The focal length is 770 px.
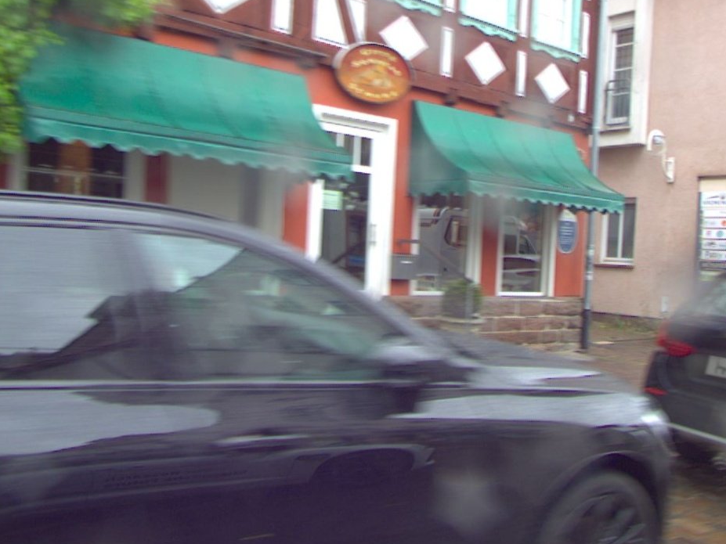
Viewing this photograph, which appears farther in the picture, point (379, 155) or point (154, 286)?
point (379, 155)

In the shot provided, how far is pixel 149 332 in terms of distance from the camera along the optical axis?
212cm

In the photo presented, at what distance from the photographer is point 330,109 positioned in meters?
8.89

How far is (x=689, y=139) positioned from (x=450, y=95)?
21.9ft

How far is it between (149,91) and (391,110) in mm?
3393

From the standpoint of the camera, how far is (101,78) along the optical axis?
6.72 metres

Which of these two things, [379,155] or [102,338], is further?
[379,155]

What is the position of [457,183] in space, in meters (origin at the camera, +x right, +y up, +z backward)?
(1.07, 0.98, -8.97)

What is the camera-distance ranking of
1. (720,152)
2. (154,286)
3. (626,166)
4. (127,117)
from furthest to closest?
(626,166) → (720,152) → (127,117) → (154,286)

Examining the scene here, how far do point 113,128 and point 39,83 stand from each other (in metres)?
0.72

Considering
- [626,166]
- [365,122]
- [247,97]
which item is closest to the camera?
[247,97]

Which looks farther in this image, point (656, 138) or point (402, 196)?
point (656, 138)

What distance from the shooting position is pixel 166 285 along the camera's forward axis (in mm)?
2266

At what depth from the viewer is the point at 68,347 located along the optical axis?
206 cm

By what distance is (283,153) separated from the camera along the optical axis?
721 centimetres

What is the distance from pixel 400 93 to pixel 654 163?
24.3 feet

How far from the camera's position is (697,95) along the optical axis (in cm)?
1443

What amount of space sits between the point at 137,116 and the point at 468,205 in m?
5.37

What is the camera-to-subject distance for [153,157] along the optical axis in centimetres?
744

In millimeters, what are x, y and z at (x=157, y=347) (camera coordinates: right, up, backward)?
(-593, -207, -2174)

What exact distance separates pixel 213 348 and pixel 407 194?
7640mm

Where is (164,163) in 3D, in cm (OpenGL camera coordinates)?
(-198, 103, -751)

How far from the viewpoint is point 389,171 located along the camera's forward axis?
9505 mm
